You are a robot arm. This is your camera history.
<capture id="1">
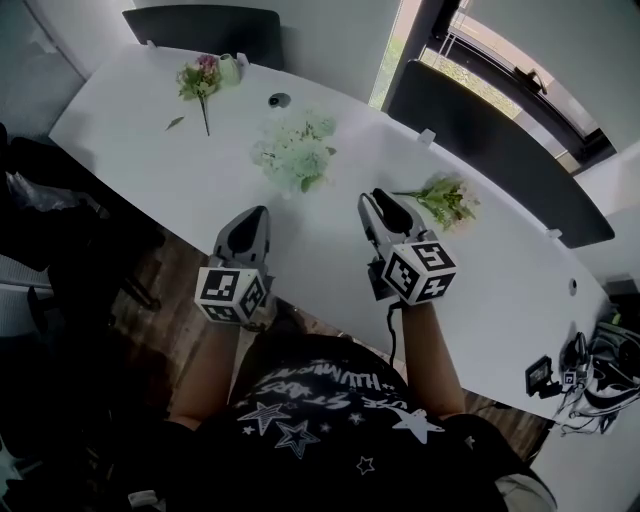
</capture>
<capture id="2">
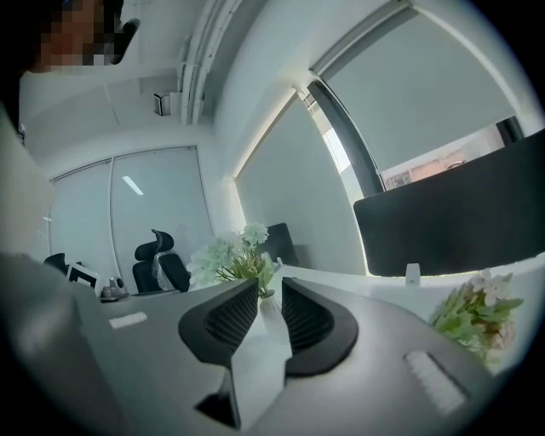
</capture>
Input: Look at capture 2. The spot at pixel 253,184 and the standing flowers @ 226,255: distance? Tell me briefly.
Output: ~108 cm
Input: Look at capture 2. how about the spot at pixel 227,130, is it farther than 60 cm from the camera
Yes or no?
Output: yes
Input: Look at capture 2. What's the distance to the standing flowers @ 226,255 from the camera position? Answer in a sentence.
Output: Its depth is about 18 cm.
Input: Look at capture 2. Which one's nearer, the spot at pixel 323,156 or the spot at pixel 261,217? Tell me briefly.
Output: The spot at pixel 323,156, I think.
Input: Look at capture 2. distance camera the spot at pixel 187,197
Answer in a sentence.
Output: The spot at pixel 187,197 sits about 135 cm away.
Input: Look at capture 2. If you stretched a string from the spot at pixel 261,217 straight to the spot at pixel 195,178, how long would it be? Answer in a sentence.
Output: It's about 99 cm.
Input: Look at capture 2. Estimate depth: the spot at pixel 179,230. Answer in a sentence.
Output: I'd estimate 124 cm.
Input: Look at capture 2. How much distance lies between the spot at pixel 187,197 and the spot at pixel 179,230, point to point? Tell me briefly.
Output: Close to 39 cm.
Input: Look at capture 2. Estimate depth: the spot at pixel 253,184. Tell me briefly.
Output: Looks like 120 cm.
